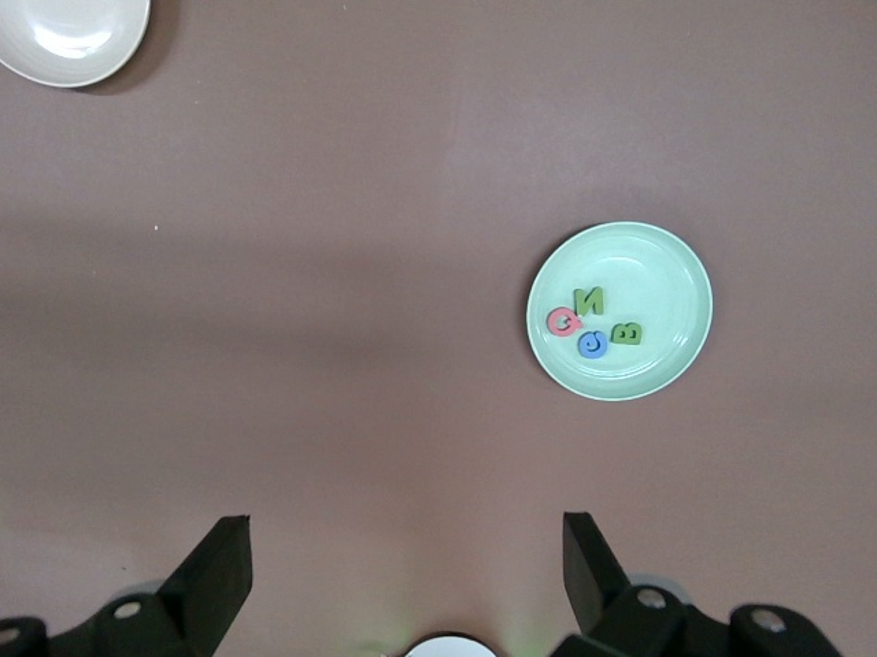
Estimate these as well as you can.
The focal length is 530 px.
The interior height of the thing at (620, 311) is 0.020 m.
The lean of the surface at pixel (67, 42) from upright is 90°.
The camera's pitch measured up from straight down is 14°.
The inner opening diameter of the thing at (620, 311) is 0.187 m.
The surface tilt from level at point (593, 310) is 4°.
